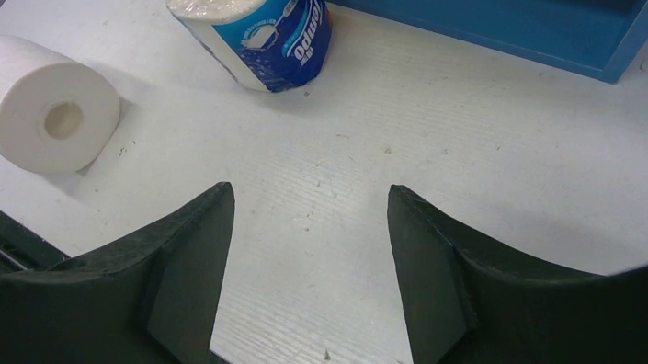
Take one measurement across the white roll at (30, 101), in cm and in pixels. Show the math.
Physical span ~ 9.9 cm
Edges: (3, 156), (55, 53)
Apparent span = sqrt((55 - 3)**2 + (156 - 53)**2) = 115 px
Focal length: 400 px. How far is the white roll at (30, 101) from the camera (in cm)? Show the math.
Depth = focal length * physical span / apparent span = 400 * 9.9 / 115 = 34.4 cm
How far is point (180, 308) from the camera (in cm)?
9.0
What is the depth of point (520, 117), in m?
0.298
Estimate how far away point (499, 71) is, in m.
0.316
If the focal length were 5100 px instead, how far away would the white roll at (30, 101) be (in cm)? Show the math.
Depth = focal length * physical span / apparent span = 5100 * 9.9 / 115 = 439.0 cm
